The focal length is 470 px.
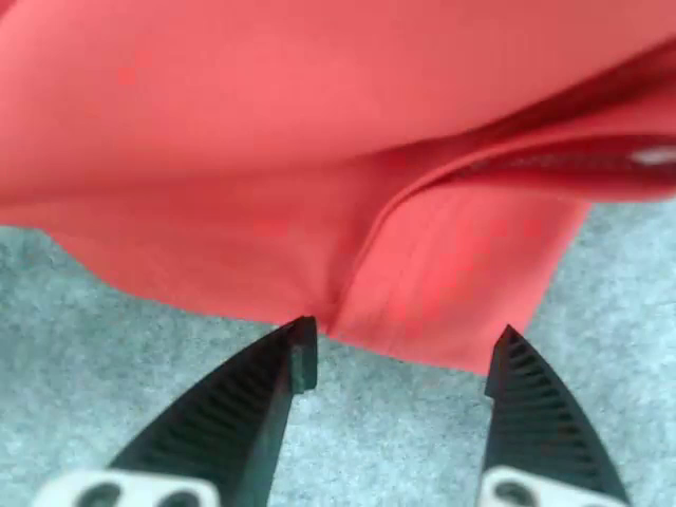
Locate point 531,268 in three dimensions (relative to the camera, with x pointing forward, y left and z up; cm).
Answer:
(14.0, -5.3, -0.4)

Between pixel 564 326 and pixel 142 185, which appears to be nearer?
pixel 142 185

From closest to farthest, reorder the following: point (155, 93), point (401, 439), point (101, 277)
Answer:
point (155, 93) < point (101, 277) < point (401, 439)

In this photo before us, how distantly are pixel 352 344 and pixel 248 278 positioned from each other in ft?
0.13

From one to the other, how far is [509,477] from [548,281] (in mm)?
81

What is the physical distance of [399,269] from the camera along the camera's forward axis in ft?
0.46

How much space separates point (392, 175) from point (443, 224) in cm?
2.0

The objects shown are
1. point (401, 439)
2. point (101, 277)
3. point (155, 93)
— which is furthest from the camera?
point (401, 439)

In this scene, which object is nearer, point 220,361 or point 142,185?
point 142,185

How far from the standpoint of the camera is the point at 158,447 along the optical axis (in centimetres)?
8.3

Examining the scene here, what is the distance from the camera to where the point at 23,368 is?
14.7 cm

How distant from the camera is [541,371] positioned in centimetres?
10.2

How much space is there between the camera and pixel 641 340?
15.3cm

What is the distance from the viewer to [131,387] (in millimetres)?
153

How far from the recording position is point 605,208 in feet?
0.45

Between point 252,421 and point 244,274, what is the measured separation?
0.05 meters

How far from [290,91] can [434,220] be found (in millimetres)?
52

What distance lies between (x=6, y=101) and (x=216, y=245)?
61 millimetres

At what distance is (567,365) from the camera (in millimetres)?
155

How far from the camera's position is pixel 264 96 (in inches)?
4.61

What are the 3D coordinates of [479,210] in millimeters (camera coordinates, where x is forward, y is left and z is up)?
(134, -36, 12)

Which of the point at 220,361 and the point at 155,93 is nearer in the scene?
the point at 155,93

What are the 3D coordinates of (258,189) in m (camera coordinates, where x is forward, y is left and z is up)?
(0.132, 0.026, 0.018)
